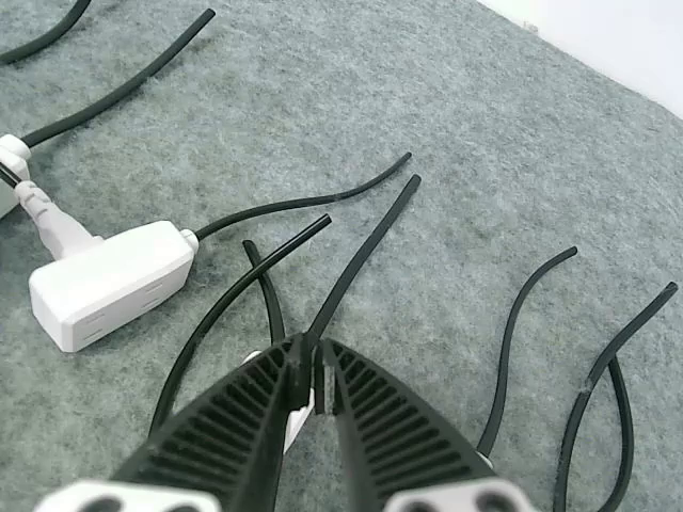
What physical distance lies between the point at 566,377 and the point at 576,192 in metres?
0.13

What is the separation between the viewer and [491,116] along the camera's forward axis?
1.047 feet

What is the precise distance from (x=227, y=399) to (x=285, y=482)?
8.7 centimetres

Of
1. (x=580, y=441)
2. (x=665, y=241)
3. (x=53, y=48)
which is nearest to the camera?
(x=580, y=441)

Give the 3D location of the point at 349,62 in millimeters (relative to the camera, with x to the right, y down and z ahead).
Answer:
(-2, -122, 303)

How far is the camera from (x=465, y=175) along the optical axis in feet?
0.92

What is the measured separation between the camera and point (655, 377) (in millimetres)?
243

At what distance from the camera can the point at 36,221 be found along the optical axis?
6.62 inches

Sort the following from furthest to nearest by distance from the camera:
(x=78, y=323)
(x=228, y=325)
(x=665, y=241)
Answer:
(x=665, y=241) > (x=228, y=325) > (x=78, y=323)

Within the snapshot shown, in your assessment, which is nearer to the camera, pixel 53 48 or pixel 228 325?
pixel 228 325

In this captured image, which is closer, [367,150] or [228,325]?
[228,325]

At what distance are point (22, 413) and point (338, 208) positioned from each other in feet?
0.49

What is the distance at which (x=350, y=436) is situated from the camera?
9.3cm

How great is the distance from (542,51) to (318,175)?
0.828ft

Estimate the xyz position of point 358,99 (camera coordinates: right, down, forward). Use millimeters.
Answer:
(3, -94, 287)

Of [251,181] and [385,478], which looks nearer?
[385,478]

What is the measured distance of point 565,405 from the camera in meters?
0.22

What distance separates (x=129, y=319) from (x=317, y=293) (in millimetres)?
74

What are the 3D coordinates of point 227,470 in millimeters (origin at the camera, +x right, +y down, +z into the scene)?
(-21, 36, 81)

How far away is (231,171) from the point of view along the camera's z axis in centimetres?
23.0

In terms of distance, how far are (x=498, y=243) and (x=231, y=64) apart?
0.584ft

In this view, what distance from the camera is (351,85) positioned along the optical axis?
292 millimetres

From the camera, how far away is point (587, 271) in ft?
0.88
